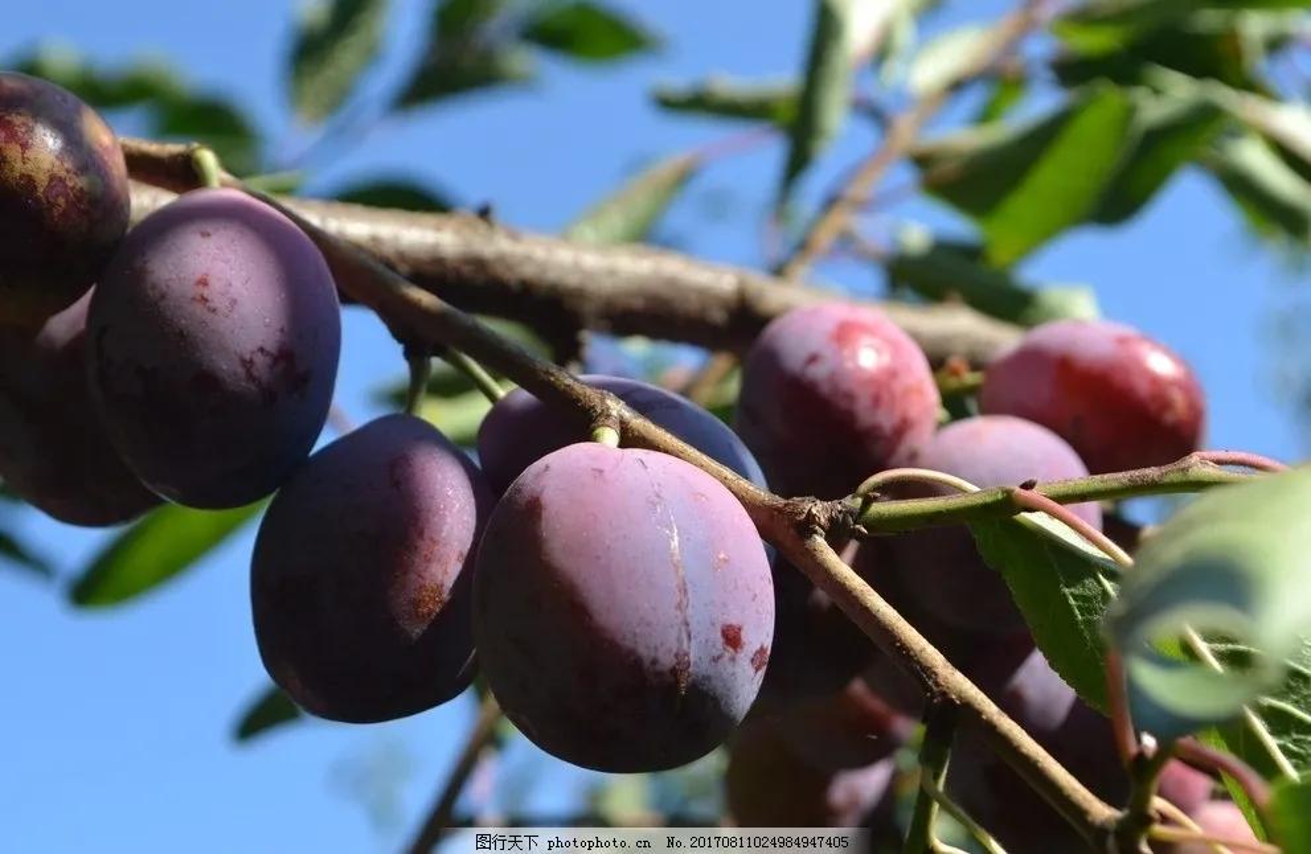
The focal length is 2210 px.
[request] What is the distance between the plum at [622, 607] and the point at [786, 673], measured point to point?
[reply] Roughly 2.7 inches.
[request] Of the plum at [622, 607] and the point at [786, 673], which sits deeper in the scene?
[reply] The point at [786, 673] is farther.
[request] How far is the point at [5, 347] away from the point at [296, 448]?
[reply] Looks like 2.1 inches.
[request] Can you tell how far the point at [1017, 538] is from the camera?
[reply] Looks like 11.3 inches.
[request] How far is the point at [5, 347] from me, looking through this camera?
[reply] Maybe 12.8 inches.
